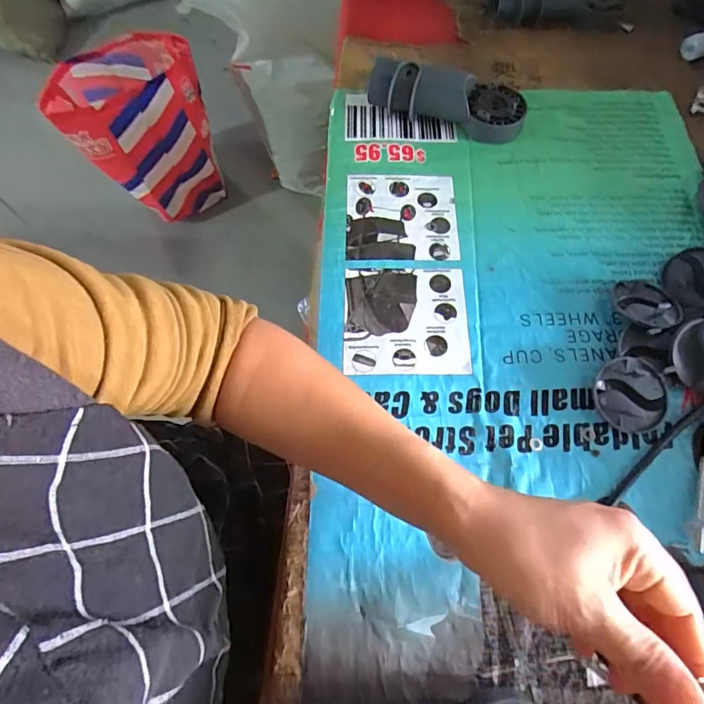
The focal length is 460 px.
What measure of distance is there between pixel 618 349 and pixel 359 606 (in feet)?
0.901

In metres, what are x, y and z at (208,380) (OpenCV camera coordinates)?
(-0.081, 0.015, 0.279)

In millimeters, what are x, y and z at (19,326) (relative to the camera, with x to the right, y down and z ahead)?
(-132, -12, 202)

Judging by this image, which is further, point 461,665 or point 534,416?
point 534,416

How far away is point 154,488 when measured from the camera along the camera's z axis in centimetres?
24.2

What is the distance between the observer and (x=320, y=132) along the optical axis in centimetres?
115.9

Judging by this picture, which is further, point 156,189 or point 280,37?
point 156,189

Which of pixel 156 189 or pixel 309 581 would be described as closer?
pixel 309 581

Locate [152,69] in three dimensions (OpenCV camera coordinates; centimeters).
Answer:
(-47.8, -68.7, 112.5)

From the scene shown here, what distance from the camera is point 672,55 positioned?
50.2 cm

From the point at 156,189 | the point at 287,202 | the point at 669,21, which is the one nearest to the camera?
the point at 669,21

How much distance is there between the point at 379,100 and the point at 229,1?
57.8 centimetres

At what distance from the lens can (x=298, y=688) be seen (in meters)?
0.311

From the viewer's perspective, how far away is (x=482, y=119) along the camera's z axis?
44.0 cm

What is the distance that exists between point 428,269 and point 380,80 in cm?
21.7

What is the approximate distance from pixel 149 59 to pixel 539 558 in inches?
52.23

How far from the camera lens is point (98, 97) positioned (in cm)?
109.5

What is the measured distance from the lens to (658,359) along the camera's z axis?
0.342 metres

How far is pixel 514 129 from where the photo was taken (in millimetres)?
443

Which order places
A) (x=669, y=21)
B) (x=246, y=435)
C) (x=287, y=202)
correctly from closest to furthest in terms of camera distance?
(x=246, y=435) → (x=669, y=21) → (x=287, y=202)

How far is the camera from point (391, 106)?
470 mm

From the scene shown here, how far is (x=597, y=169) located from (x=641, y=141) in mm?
66

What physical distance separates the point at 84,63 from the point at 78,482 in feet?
4.183
